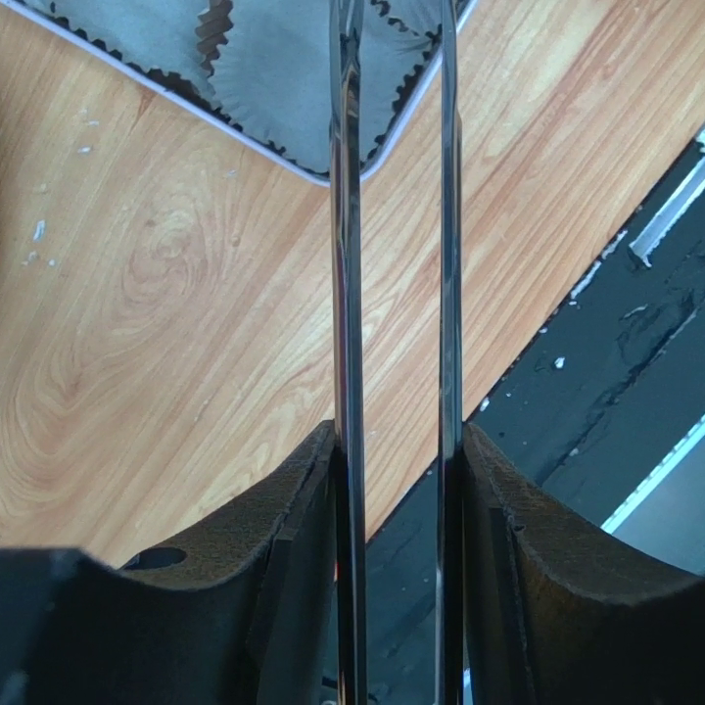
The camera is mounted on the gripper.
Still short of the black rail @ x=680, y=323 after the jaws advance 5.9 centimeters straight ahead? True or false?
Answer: True.
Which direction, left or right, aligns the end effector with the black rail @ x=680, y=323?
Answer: Right.
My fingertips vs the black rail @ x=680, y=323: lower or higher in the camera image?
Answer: Lower.
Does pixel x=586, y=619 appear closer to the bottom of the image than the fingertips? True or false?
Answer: True.
